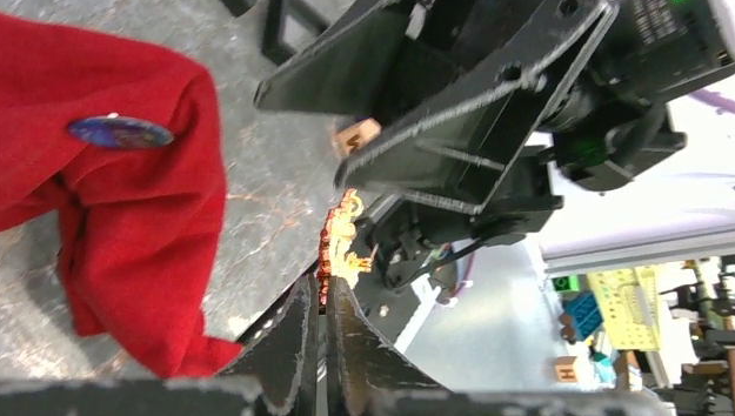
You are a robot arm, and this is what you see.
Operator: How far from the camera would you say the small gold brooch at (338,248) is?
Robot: 15.3 cm
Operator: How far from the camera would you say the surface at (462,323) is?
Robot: 60.6 cm
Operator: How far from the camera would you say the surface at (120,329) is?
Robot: 24.9 cm
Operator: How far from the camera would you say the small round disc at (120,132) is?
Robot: 21.3 cm
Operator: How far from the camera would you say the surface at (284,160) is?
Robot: 42.8 cm
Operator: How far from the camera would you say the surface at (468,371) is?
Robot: 59.1 cm
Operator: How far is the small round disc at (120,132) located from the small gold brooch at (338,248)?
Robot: 12.4 cm
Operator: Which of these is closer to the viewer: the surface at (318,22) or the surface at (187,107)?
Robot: the surface at (187,107)
